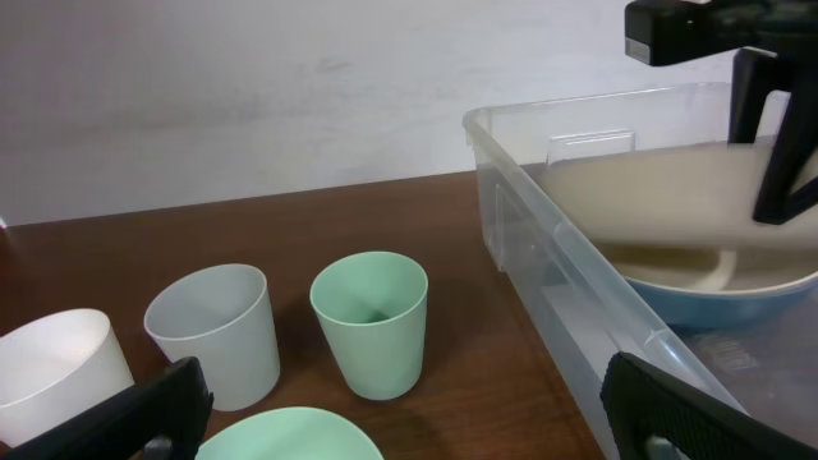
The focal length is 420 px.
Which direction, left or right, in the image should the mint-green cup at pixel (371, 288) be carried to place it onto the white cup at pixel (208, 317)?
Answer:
left
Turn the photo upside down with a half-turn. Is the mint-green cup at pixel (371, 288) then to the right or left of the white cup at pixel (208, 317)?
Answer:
left
